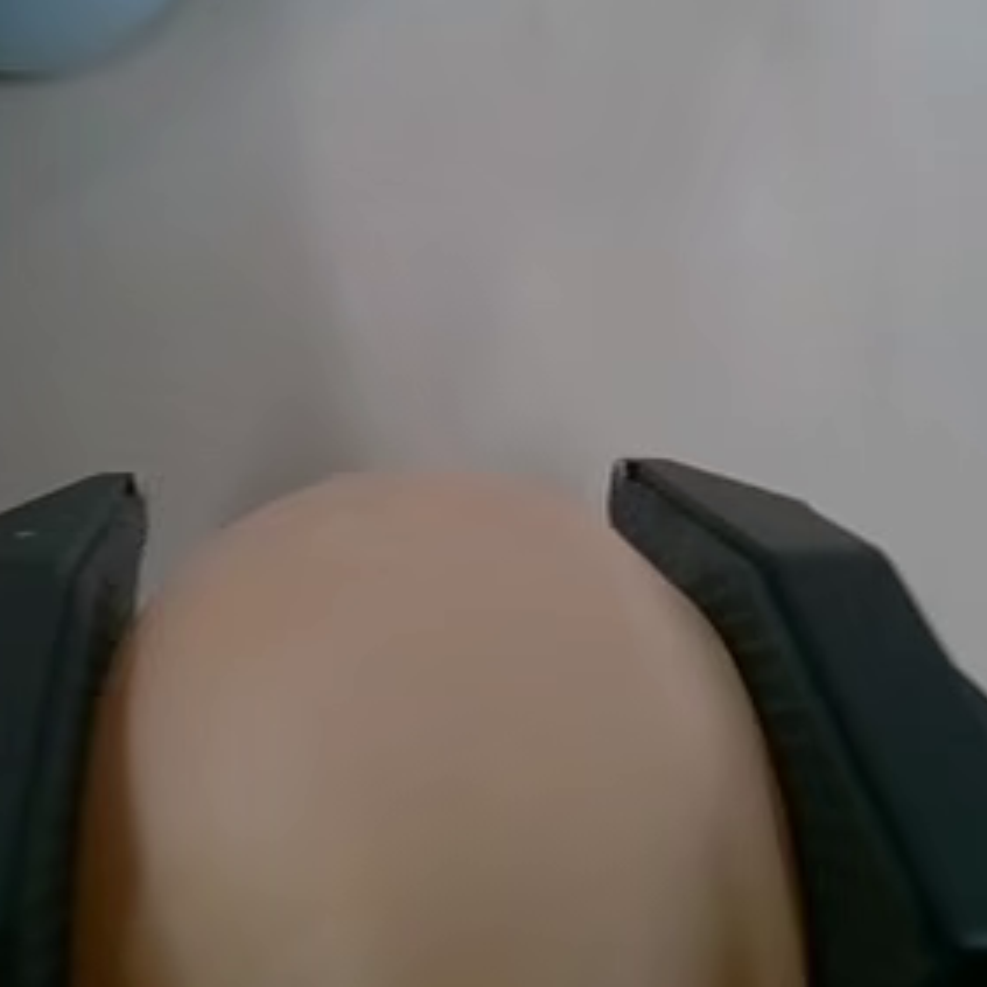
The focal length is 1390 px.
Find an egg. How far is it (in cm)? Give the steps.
Position in the image: (421, 873)
Edges: (89, 864), (789, 864)
Size in pixels = 789 - 89 = 700 px
Real size ~ 3.3 cm
Distance from the camera = focal length * real size / size in pixels = 1390 * 3.3 / 700 = 6.6 cm
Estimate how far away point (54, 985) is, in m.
0.061
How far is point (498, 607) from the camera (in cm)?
7.1
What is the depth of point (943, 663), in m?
0.069
